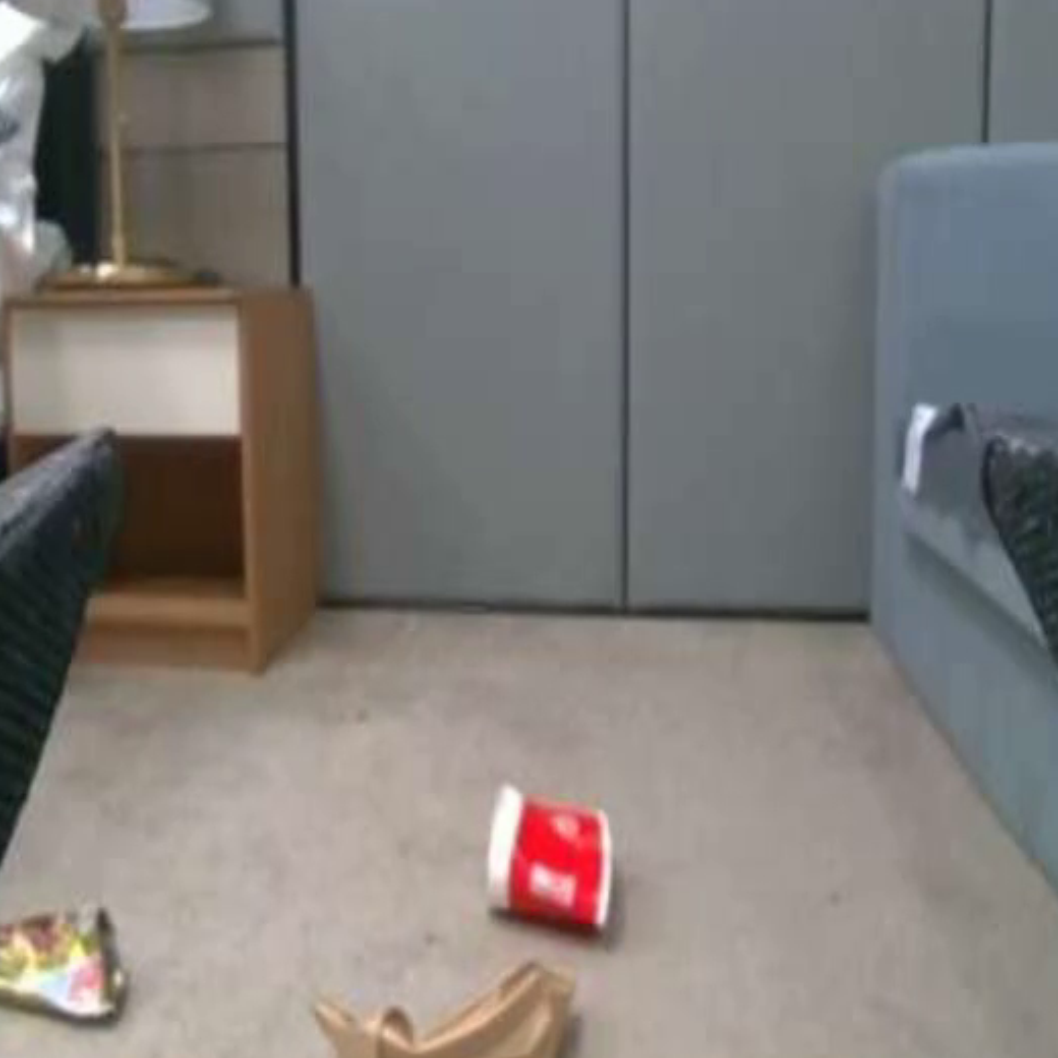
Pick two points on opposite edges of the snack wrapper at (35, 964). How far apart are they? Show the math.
Physical span ≈ 8.0 cm
Endpoints: (28, 917), (44, 1014)
Apparent span = √((44 − 28)² + (1014 − 917)²) = 98 px
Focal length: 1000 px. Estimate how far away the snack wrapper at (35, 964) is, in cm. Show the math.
Depth = focal length × physical span / apparent span = 1000 × 8.0 / 98 = 81.6 cm
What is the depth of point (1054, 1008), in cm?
76.2
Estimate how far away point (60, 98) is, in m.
1.682
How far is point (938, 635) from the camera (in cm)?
119.9
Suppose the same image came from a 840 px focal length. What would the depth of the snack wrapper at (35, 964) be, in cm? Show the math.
Depth = focal length × physical span / apparent span = 840 × 8.0 / 98 = 68.6 cm
